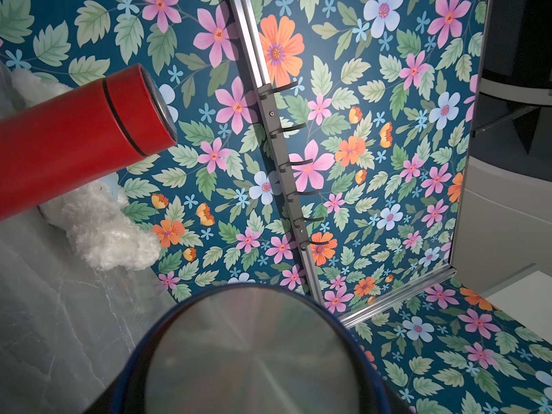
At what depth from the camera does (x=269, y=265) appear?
68.5 cm

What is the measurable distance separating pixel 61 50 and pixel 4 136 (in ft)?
1.05

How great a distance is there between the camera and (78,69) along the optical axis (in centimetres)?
36.8

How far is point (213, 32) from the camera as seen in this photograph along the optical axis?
1.372 feet

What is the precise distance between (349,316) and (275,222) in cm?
49.3

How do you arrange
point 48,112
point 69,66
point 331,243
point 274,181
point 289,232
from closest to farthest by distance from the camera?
point 48,112
point 69,66
point 274,181
point 289,232
point 331,243

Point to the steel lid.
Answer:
(252, 354)

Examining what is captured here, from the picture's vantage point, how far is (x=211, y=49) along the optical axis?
42.8 cm

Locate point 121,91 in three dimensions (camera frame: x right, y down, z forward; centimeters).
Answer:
(-11.5, -8.1, 16.2)

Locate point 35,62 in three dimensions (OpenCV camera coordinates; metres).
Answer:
(-0.396, -0.223, 0.344)

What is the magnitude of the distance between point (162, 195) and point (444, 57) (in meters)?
0.72

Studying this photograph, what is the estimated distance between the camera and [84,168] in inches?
6.88

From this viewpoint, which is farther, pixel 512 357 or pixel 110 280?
pixel 512 357

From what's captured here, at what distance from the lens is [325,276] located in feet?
2.51

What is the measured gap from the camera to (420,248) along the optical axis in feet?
2.84

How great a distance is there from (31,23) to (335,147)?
0.60 m

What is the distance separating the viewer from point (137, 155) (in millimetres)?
187

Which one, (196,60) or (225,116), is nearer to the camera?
(196,60)
